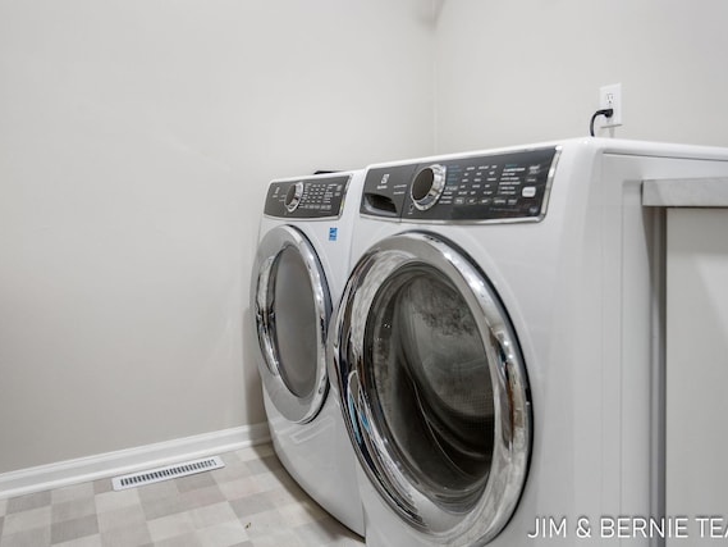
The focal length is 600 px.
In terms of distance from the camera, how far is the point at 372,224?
136cm

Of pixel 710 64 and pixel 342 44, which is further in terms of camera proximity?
pixel 342 44

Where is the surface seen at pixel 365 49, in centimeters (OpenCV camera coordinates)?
(0, -89, 241)

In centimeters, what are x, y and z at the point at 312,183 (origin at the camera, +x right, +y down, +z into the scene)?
(-15, -26, 175)

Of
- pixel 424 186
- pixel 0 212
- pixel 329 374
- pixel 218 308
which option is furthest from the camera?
pixel 218 308

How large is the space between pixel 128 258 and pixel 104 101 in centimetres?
51

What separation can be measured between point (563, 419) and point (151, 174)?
1.60 m

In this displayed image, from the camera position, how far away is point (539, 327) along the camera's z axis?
0.93 m

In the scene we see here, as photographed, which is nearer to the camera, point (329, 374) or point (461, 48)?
point (329, 374)

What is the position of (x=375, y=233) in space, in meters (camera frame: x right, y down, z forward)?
(0.03, -0.09, 1.35)

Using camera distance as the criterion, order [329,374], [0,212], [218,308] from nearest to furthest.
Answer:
[329,374] → [0,212] → [218,308]

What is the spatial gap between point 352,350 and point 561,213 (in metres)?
0.60

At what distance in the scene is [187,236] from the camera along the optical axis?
6.87 ft

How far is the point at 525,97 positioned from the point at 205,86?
1118mm

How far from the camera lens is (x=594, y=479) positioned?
96cm

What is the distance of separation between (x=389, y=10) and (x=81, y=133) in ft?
4.25

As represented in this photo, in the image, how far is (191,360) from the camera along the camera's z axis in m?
2.13

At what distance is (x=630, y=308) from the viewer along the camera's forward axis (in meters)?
1.00

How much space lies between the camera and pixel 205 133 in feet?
6.90

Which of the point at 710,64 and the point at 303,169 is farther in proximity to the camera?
the point at 303,169

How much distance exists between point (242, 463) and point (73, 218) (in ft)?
3.22

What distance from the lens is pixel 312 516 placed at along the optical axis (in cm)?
172

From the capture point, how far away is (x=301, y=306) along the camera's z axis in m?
1.80
